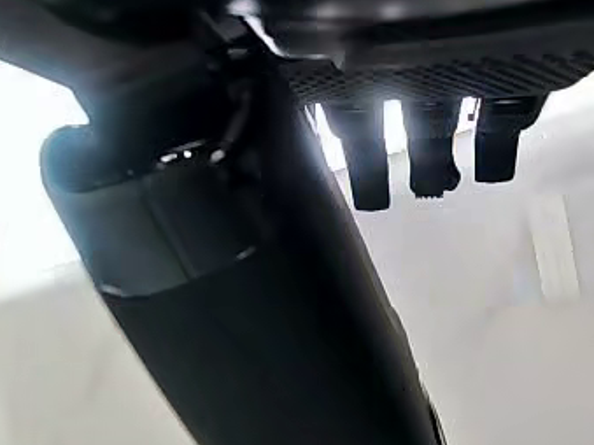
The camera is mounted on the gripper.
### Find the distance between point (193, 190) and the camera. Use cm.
6.7 cm

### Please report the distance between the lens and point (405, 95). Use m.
0.091 m

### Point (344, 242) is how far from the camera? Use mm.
77 mm

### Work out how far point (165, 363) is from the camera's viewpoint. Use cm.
8.0 cm

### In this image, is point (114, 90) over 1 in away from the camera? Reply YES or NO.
YES

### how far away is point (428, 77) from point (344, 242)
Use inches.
1.1 in

